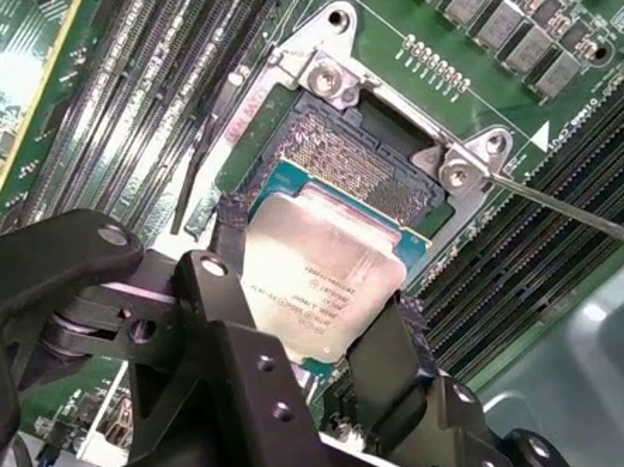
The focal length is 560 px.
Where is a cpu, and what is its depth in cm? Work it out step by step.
Position in the image: (331, 270)
Edge pixels: (248, 219), (379, 313)
Span in the image = sqrt((379 - 248)^2 + (313 - 219)^2) = 161 px
Real span: about 4.3 cm
Depth = focal length * real span / span in the image = 560 * 4.3 / 161 = 15.0 cm
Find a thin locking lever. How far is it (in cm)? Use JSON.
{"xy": [578, 214], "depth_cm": 12.4}
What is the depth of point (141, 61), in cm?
14.5
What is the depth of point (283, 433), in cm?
7.4
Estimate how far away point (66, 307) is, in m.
0.098
